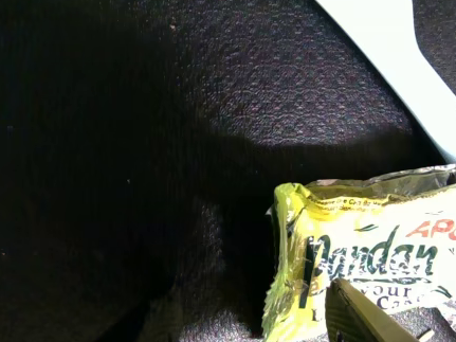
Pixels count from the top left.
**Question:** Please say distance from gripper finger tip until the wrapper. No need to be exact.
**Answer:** The straight-line distance between the gripper tips and the wrapper is 6 cm.

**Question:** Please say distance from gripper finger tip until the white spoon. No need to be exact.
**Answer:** The straight-line distance between the gripper tips and the white spoon is 9 cm.

